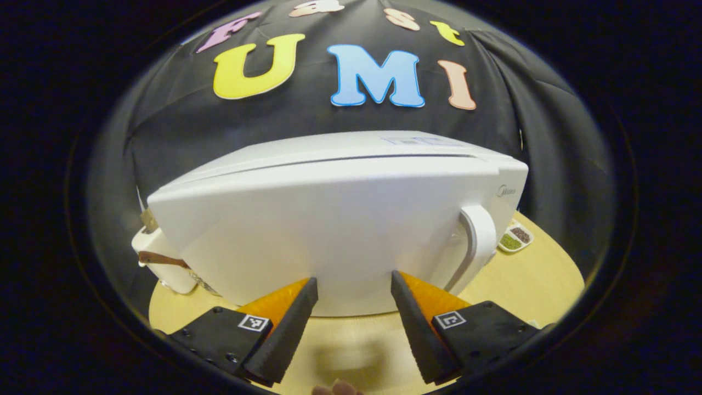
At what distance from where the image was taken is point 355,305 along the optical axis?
0.633 feet

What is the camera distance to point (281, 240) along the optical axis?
4.98 inches

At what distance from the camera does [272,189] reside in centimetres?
10.5

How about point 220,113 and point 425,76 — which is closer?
point 220,113

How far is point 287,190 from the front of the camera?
0.106 metres

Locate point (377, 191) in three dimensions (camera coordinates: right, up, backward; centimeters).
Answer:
(1.7, 0.6, -11.1)

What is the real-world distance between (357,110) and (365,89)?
0.338 feet

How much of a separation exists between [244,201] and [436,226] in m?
0.150

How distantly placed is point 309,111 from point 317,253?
0.566 m

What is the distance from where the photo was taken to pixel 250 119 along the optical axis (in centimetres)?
46.2

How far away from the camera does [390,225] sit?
0.125 metres

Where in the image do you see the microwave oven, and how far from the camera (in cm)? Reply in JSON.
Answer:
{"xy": [329, 230], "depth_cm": 12.4}

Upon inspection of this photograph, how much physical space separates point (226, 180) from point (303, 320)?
0.130 metres

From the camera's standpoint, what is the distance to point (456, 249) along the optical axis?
0.483ft

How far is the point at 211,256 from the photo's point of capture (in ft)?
0.457

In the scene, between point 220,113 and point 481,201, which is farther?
point 220,113

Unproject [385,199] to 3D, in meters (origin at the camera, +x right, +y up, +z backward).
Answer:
(0.023, 0.001, -0.114)

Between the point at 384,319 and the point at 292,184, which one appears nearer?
the point at 292,184
